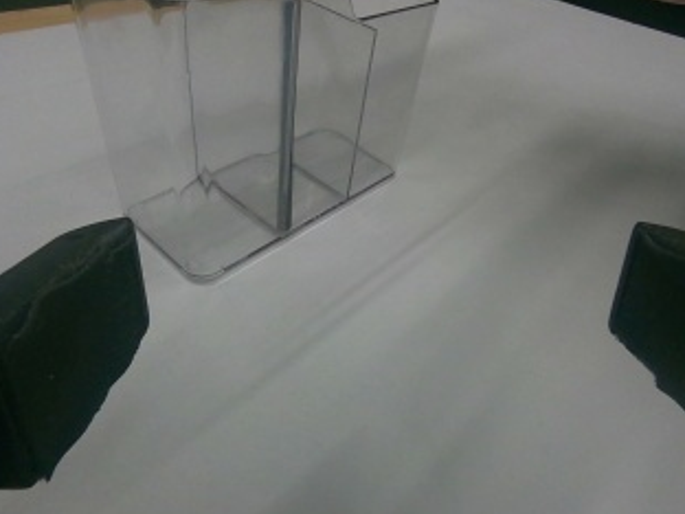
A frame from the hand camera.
The camera depth at point 547,493 is 5.7 inches.
The distance from the camera to point 334,99 is 7.2 inches.
The distance from the camera to point 571,172 is 11.3 inches.
The camera depth at point 282,326 is 7.0 inches.
Relative to the camera, point 650,468 sits at a depth of 6.0 inches.
The z-distance from the camera to point 304,60 is 6.2 inches.
